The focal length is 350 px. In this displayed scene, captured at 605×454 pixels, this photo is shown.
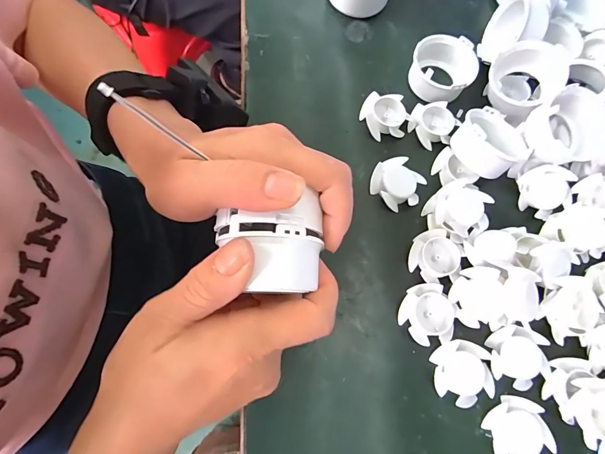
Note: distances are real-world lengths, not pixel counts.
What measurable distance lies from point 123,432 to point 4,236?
0.433 ft

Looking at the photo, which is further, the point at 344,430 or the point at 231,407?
the point at 344,430

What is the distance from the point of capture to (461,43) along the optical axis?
29.5 centimetres

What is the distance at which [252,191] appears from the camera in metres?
0.148

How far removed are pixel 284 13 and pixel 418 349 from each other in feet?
1.016

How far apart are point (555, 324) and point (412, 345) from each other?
0.338 ft

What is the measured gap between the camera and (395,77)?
0.305 meters

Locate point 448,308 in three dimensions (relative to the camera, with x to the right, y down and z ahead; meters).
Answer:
(0.102, 0.056, 0.240)

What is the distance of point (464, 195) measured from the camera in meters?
0.255

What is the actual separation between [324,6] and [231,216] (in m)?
0.264

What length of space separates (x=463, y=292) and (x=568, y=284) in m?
0.072

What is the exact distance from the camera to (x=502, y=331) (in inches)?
9.42

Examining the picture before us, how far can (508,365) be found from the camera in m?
0.237

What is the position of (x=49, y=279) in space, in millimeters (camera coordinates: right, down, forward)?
(-170, 36, 246)

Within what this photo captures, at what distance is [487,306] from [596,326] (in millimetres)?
81

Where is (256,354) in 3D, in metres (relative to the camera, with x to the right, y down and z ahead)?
(-0.020, 0.057, 0.159)

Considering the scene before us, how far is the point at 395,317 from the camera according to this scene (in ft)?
0.811

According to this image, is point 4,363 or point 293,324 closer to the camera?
point 293,324

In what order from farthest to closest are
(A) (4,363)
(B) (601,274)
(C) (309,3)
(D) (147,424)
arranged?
(C) (309,3), (B) (601,274), (A) (4,363), (D) (147,424)

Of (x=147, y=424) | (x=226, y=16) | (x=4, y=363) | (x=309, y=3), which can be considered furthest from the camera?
(x=226, y=16)

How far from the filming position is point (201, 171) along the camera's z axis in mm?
157

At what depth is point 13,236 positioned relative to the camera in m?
0.212

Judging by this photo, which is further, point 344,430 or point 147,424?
point 344,430
